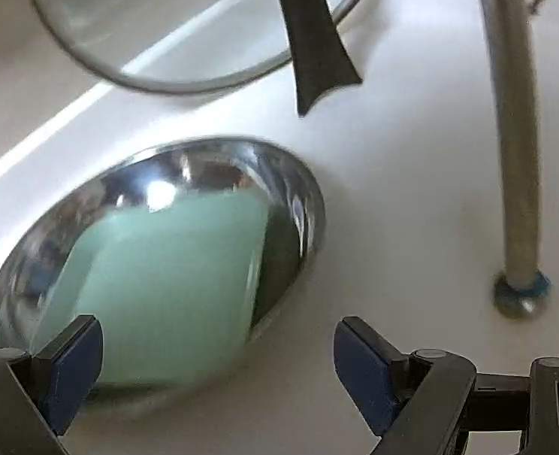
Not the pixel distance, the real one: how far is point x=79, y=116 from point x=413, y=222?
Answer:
around 28 cm
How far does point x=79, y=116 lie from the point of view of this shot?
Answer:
around 44 cm
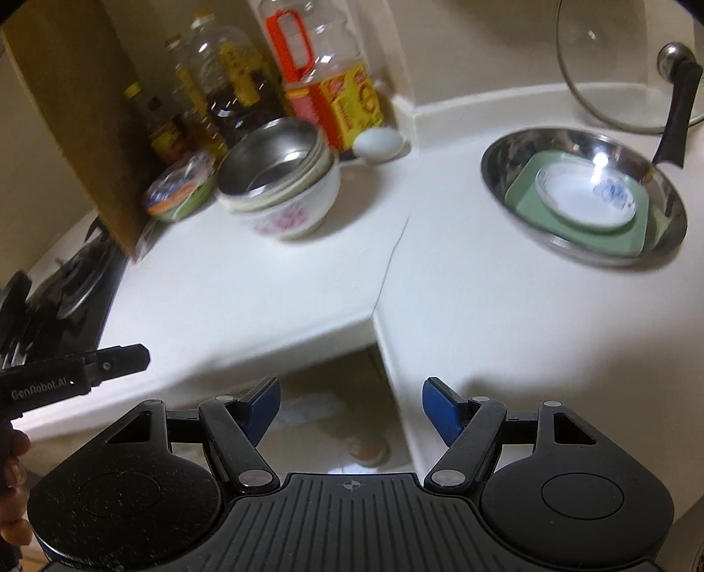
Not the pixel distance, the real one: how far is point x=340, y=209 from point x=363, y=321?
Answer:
around 15 cm
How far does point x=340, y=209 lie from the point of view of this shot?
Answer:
around 35 cm
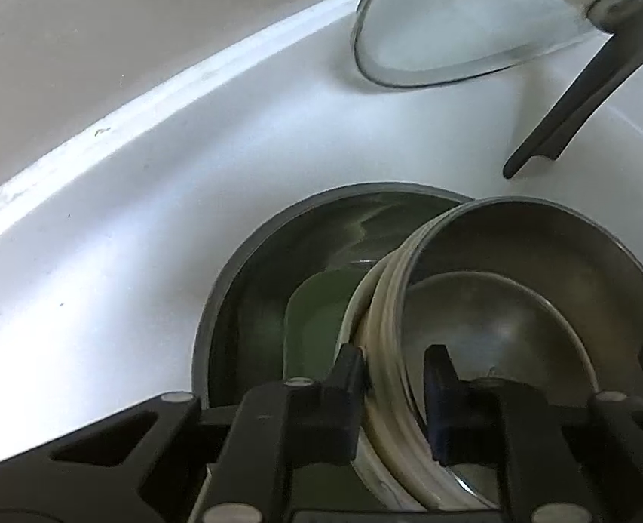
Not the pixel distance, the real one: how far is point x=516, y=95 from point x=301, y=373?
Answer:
around 31 cm
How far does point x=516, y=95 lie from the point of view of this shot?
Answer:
around 42 cm
